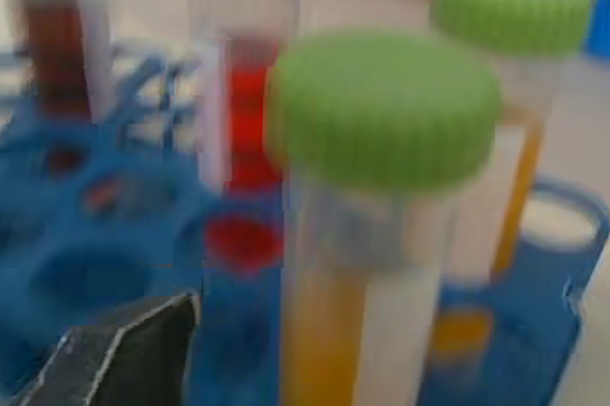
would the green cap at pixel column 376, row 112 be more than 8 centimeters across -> No
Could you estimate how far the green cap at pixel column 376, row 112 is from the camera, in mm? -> 95 millimeters
